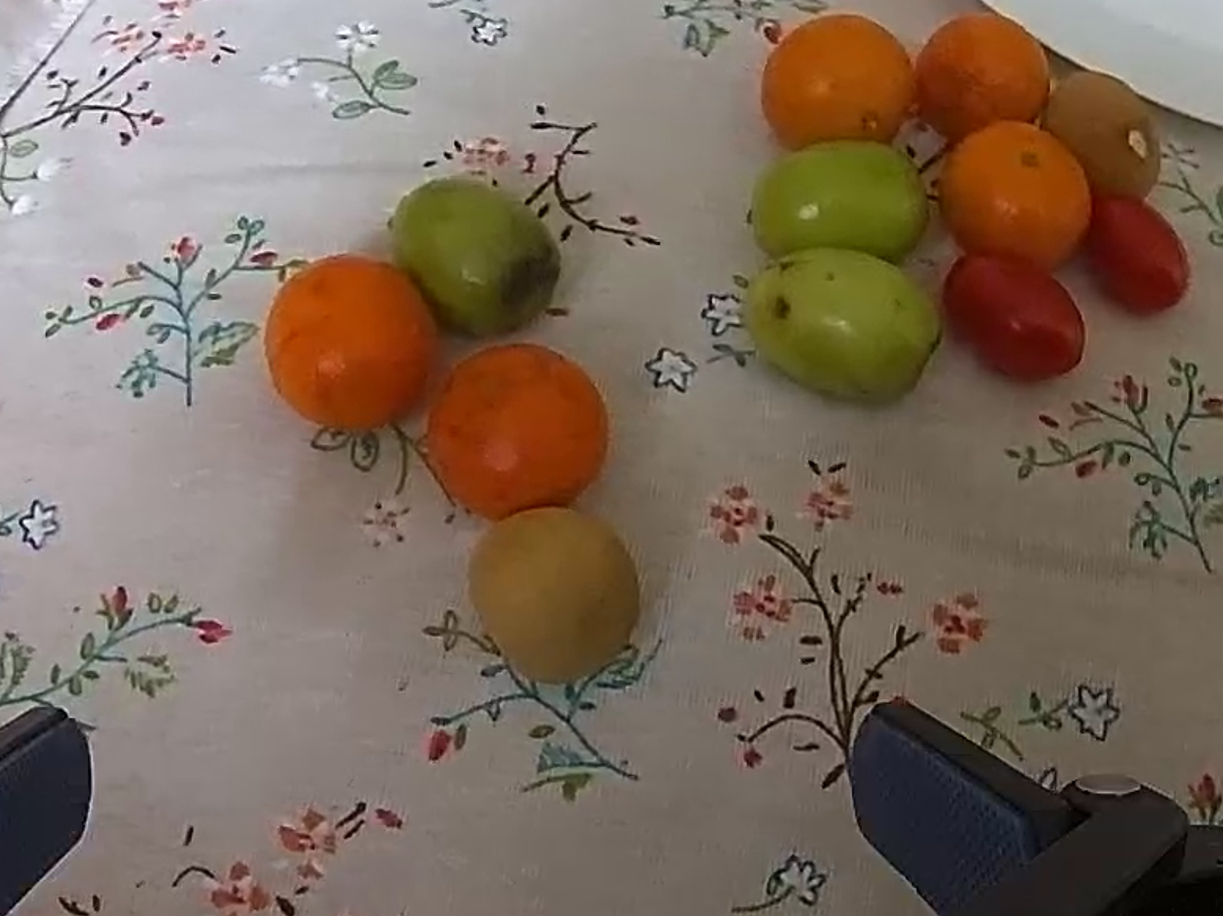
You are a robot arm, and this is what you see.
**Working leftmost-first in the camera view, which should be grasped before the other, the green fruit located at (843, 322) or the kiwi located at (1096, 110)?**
the green fruit

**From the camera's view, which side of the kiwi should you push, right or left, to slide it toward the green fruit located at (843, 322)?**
right

